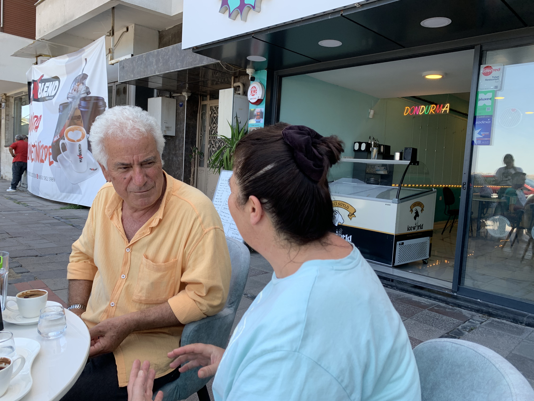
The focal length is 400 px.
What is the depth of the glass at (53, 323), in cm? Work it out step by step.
Edges: (52, 305), (52, 337)
Actual span: about 8.3 cm
Apparent span = 337 - 305 = 32 px
Distance = focal length * actual span / apparent span = 400 * 8.3 / 32 = 103.8 cm
